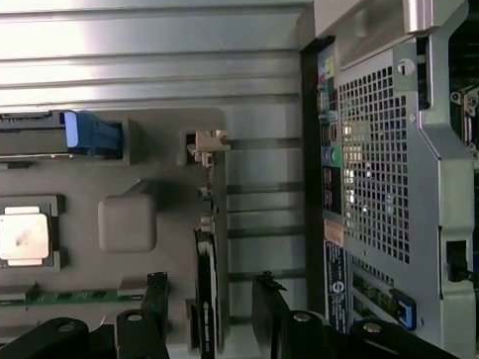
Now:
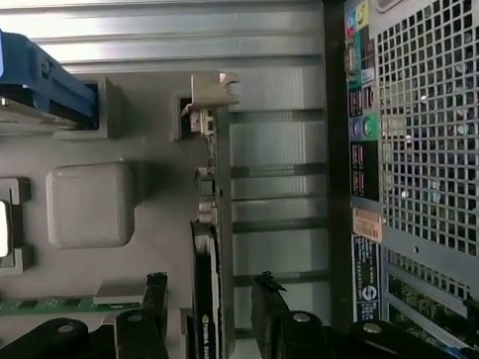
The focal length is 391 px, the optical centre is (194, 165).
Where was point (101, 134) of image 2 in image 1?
[125, 162]
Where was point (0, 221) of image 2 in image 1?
[42, 229]
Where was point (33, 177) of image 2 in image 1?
[67, 194]
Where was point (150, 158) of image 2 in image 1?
[162, 178]
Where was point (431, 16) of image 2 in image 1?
[371, 82]
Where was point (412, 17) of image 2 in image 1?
[360, 79]
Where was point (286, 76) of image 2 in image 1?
[271, 111]
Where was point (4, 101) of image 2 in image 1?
[71, 155]
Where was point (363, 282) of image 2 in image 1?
[333, 278]
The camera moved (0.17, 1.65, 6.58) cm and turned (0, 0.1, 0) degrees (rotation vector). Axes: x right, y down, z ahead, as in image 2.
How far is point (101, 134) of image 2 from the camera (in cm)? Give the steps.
Match in image 1: (125, 162)
Lens distortion: small
Corrected for the turn = (125, 162) rotated by (0, -0.1, 0) degrees = (124, 162)
Parallax in y = 162 - 134 = 28 px
Pixels from centre = 162 - 165 = -3 px
Depth = (focal length × move down - pixels from centre × move ahead) / parallax = (391 × 1.65 - (-3) × 6.58) / 28 = (645.15 - (-19.74)) / 28 = 664.89 / 28 = 23.7 cm
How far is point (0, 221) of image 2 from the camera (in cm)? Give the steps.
Match in image 1: (42, 229)
Lens distortion: small
Corrected for the turn = (42, 229) rotated by (0, -0.1, 0) degrees = (41, 229)
Parallax in x = 41 - 0 = 41 px
Pixels from centre = 41 - 194 = -153 px
Depth = (focal length × move right - pixels from centre × move ahead) / parallax = (391 × 0.17 - (-153) × 6.58) / 41 = (66.47 - (-1006.74)) / 41 = 1073.21 / 41 = 26.2 cm
